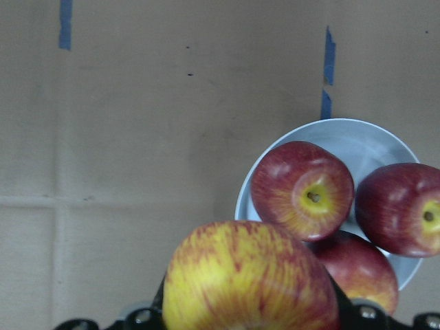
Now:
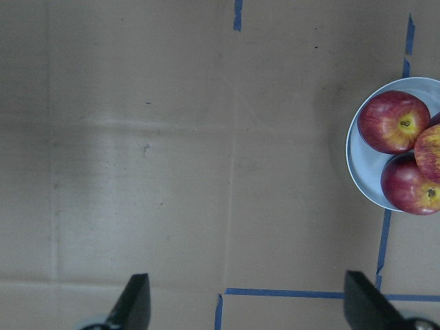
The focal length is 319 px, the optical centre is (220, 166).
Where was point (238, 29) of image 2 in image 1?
[67, 48]
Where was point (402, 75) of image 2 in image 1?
[321, 115]
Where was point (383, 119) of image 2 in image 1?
[276, 191]
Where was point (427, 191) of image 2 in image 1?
hidden
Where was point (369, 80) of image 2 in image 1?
[272, 122]
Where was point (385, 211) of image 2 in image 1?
hidden
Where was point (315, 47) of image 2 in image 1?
[189, 75]
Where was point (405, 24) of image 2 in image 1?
[321, 41]
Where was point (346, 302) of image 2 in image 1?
on the gripper
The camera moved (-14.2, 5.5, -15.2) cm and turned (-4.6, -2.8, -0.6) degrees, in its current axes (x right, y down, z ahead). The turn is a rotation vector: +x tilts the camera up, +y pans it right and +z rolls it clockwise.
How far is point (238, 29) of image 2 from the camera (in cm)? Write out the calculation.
In image 1: (67, 48)
Lens distortion: small
Without the rotation = (67, 48) rotated by (4.6, 2.8, 0.6) degrees = (82, 19)
Disparity in x = 82 - 238 = -156 px
Pixels from centre = 82 - 220 = -138 px
Depth = (focal length · move right - pixels from centre · move ahead) / disparity = (319 · (-14.2) - (-138) · (-15.2)) / (-156) = (-4529.8 - 2097.6) / (-156) = -6627.4 / (-156) = 42.5 cm
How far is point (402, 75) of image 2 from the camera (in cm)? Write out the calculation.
In image 1: (321, 115)
Lens distortion: small
Without the rotation = (321, 115) rotated by (4.6, 2.8, 0.6) degrees = (341, 88)
Disparity in x = 341 - 402 = -61 px
Pixels from centre = 341 - 220 = 121 px
Depth = (focal length · move right - pixels from centre · move ahead) / disparity = (319 · (-14.2) - 121 · (-15.2)) / (-61) = (-4529.8 - (-1839.2)) / (-61) = -2690.6 / (-61) = 44.1 cm
